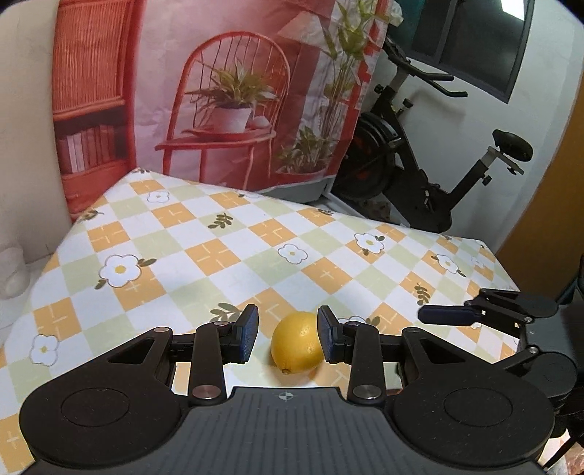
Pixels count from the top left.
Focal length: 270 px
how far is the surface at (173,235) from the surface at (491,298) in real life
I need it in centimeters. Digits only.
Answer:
38.7
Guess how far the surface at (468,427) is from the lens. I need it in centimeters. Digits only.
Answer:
4.0
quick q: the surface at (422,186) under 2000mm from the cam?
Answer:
yes
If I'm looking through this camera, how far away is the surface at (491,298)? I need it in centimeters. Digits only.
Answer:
19.6
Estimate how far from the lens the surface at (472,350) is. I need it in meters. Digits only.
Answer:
0.311
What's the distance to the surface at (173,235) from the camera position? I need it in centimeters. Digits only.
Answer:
35.9
